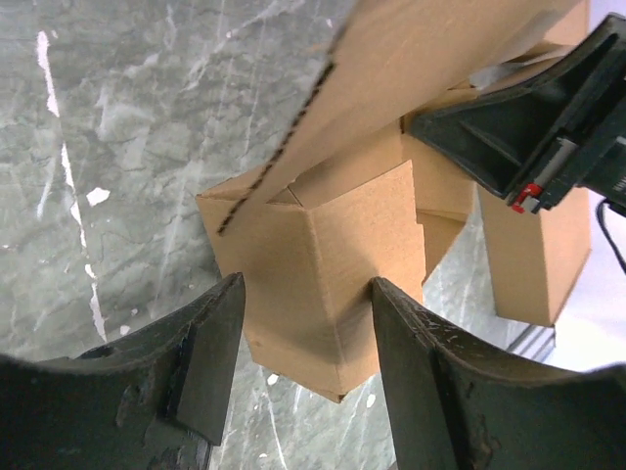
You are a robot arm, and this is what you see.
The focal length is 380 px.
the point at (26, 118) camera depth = 14 cm.
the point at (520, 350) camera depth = 53 cm.
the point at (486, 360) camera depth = 7 cm.
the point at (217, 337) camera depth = 11 cm.
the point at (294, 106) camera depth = 23 cm.
